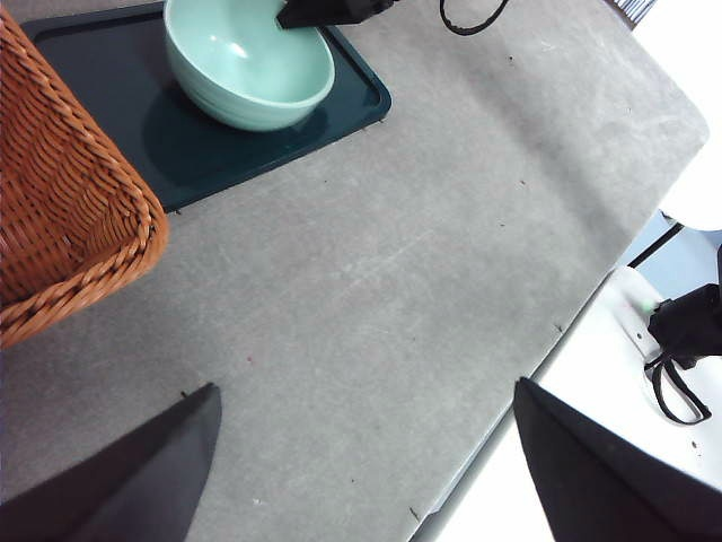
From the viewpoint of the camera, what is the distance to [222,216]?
14.03 inches

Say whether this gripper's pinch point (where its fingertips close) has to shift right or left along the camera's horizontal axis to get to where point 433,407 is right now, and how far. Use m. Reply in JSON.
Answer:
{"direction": "right", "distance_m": 0.045}

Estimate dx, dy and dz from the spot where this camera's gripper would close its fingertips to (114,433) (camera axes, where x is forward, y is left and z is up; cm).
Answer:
(14.7, 13.5, -5.5)

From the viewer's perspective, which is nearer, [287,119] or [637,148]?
[287,119]

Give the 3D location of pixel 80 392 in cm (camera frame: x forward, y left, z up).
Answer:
(27.2, 15.2, -6.4)

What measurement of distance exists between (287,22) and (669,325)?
44.1cm

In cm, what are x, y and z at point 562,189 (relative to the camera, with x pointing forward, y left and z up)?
(55.8, -20.9, 9.0)

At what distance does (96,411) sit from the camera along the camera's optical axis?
0.890 ft

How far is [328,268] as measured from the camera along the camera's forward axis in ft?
1.234

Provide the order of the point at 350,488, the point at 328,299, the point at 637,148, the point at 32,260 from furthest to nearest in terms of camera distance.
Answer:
the point at 637,148 → the point at 328,299 → the point at 350,488 → the point at 32,260

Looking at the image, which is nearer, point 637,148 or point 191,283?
point 191,283

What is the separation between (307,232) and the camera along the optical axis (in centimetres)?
38.2

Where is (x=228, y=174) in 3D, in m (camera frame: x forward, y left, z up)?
(0.370, 0.102, 0.070)

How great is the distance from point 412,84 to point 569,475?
19.06 inches

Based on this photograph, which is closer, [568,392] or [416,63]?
[568,392]

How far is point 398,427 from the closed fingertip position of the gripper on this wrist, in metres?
0.235

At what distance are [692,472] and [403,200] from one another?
0.350 meters

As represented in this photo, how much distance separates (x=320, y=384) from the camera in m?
0.334

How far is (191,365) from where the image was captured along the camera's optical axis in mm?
303

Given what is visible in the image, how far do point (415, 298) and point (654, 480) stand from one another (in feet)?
1.060

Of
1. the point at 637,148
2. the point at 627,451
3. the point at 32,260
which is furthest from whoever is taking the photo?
the point at 637,148

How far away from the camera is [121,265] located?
25.0 cm

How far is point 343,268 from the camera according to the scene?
383mm

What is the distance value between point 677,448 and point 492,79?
42.4 centimetres

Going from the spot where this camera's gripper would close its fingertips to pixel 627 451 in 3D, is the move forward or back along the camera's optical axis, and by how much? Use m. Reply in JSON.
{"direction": "back", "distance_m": 0.036}

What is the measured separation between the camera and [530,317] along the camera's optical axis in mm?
448

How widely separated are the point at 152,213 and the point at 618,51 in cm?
78.6
